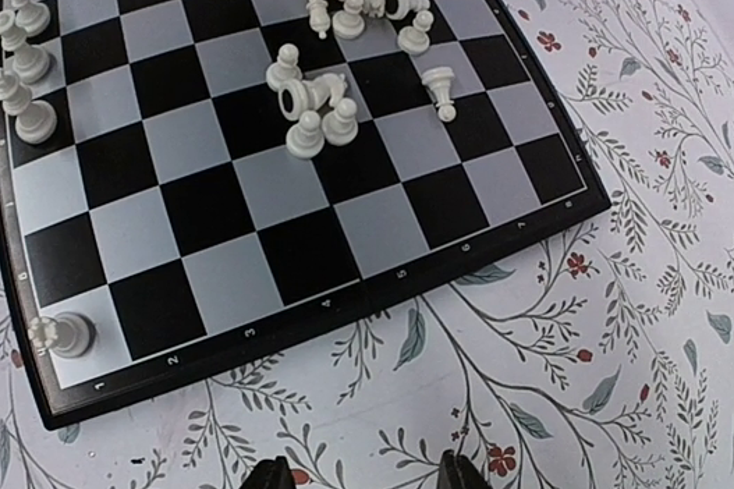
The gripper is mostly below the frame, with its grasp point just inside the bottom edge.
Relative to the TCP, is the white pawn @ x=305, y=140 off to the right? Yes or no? no
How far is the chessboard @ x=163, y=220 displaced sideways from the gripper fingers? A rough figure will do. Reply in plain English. 8 cm to the left to line up with the chessboard.
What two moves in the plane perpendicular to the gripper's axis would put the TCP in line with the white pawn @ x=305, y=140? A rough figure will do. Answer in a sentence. The sideways and vertical offset from the gripper's axis to the white pawn @ x=305, y=140 is 2 cm to the left and 4 cm up.
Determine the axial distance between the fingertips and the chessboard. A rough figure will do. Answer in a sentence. I'd say 10 cm.
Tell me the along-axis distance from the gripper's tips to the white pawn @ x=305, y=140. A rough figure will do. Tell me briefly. Close to 12 cm.
